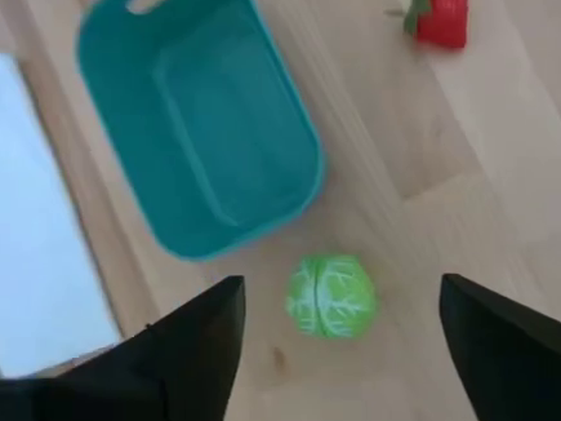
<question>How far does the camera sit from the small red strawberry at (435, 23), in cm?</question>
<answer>20.9 centimeters</answer>
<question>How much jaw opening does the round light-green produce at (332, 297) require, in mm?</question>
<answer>47 millimeters</answer>
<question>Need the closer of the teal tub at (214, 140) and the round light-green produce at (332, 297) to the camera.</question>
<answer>The round light-green produce</answer>
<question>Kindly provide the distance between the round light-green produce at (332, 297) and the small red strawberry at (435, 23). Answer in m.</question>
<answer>0.149 meters</answer>
